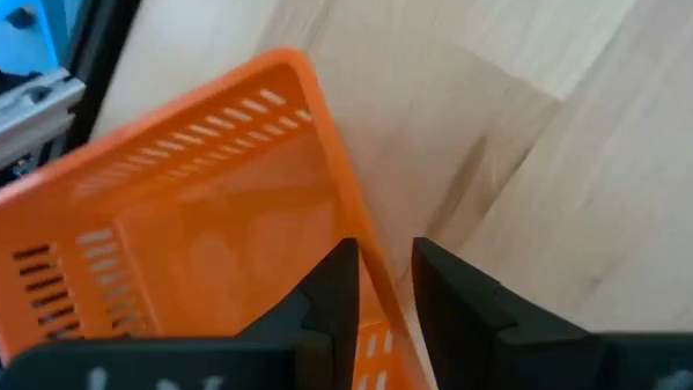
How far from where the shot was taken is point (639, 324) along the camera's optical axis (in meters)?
0.131

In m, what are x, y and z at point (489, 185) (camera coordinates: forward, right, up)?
(0.144, 0.056, 0.004)

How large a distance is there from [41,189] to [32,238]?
45 mm

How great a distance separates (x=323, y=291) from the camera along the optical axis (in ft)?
0.234

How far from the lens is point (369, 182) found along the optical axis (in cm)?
15.9

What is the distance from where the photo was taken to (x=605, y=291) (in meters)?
0.134

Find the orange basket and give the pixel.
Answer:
[346, 211]

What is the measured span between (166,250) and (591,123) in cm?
19.4

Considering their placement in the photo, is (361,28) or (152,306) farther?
(152,306)

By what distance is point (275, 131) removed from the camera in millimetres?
152

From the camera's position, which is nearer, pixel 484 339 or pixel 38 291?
pixel 484 339

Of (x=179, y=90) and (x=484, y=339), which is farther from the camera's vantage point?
(x=179, y=90)

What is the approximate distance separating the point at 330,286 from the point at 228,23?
152 mm

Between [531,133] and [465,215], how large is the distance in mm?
39

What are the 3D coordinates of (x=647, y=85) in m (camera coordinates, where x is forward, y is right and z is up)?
(0.125, 0.103, 0.038)

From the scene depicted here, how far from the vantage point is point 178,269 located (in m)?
0.186

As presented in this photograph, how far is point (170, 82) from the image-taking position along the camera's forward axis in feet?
0.622

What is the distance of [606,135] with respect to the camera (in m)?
0.130
